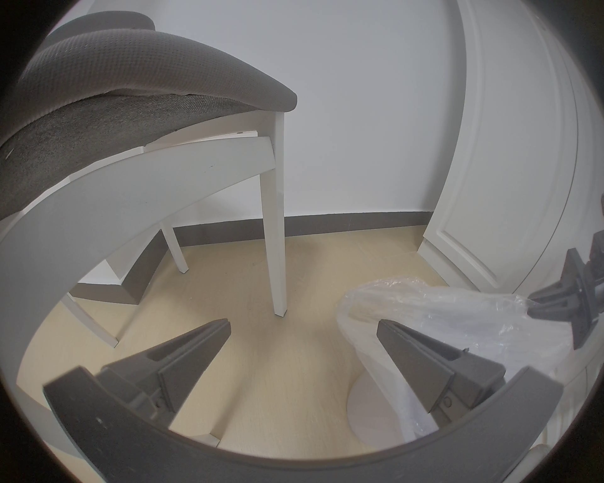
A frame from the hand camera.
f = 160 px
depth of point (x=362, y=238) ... 708 mm
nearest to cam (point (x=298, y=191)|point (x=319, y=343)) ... point (x=319, y=343)
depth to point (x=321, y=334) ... 360 mm
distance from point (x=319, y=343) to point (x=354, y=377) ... 109 mm
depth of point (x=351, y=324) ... 379 mm
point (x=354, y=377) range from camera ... 276 mm
